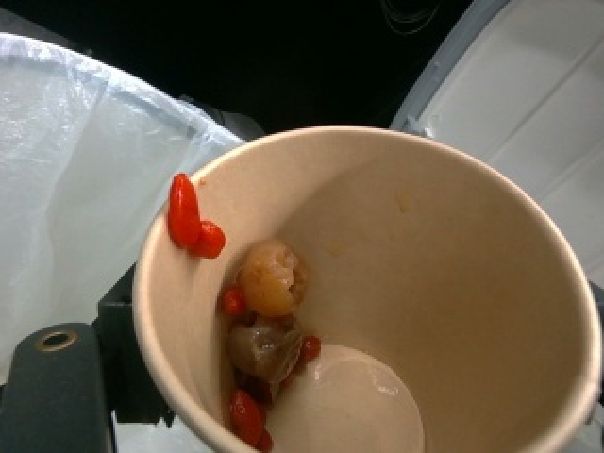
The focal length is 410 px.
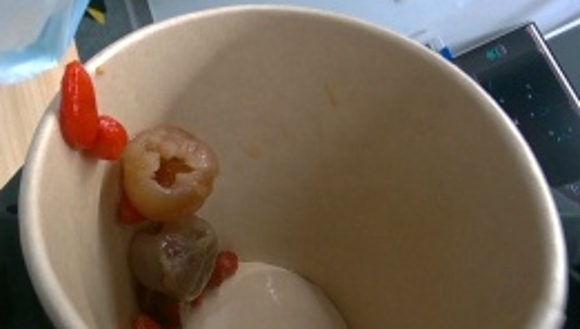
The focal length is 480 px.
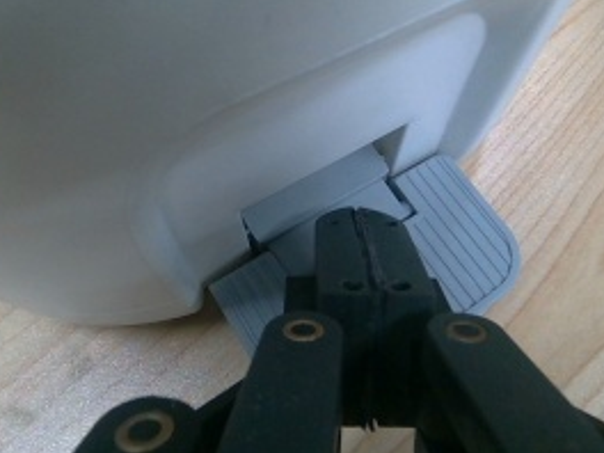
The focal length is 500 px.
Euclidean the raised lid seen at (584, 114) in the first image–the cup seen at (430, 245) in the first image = 8.7 centimetres
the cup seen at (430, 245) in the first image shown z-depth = 10.7 centimetres
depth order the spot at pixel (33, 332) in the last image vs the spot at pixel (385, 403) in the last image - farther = the spot at pixel (33, 332) in the last image
